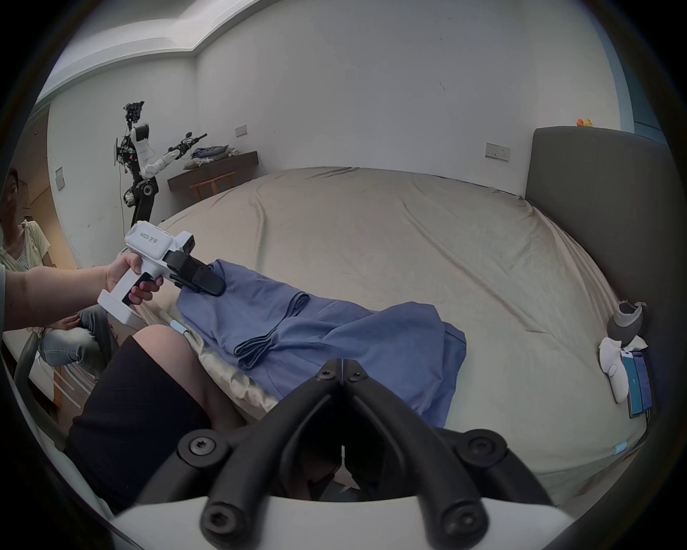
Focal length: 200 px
### So how far away from us is the surface at (423, 114) in this picture (mm)?
Around 970 mm.

### In this image, which is closer: the surface at (235, 200) or the surface at (339, 148)?
The surface at (235, 200), by the look of it.

### Check whether the surface at (254, 249) lies at a greater depth than the surface at (373, 147).
No.

### Depth to the surface at (503, 303), please. Give it in mm.
Roughly 272 mm from the viewpoint.

### What depth does the camera see the surface at (369, 183) at (mm)?
943 mm, roughly.

### So how far is the surface at (254, 249) from the surface at (423, 114) (mm)?
~1316 mm

